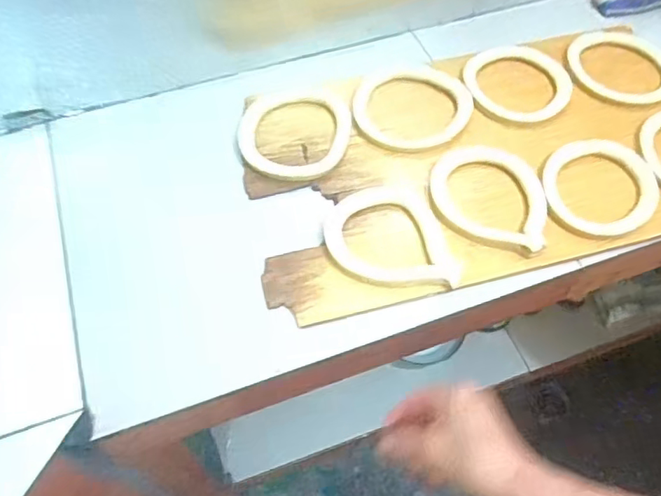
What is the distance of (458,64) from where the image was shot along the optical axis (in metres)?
0.916

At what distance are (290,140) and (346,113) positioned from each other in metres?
0.096

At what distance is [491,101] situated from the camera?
34.59 inches

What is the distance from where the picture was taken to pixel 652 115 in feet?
2.719

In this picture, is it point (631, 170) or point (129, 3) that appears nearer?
point (631, 170)

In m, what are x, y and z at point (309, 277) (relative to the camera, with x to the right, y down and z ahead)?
(-0.026, 0.036, 0.692)

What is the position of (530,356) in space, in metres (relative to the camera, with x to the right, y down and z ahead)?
(0.400, 0.218, 1.121)

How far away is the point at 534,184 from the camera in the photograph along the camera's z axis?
2.467ft

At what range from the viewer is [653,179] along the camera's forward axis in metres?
0.763

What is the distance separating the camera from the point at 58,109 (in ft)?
2.918

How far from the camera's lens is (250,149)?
811mm

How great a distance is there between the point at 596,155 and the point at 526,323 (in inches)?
17.75

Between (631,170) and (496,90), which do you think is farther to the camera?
(496,90)

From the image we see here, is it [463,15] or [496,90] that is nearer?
[496,90]

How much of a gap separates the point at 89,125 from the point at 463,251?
1.974 feet

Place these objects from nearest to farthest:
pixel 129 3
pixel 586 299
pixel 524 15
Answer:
pixel 129 3
pixel 524 15
pixel 586 299

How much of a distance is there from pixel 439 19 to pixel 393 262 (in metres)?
0.540

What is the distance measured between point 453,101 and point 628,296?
576 mm

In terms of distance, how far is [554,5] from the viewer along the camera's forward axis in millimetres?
1013

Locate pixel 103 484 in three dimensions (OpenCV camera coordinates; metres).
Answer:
(-0.276, 0.287, 0.681)

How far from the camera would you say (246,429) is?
3.306 feet

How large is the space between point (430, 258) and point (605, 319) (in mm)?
623

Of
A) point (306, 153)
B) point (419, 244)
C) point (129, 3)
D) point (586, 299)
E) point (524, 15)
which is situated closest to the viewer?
point (419, 244)
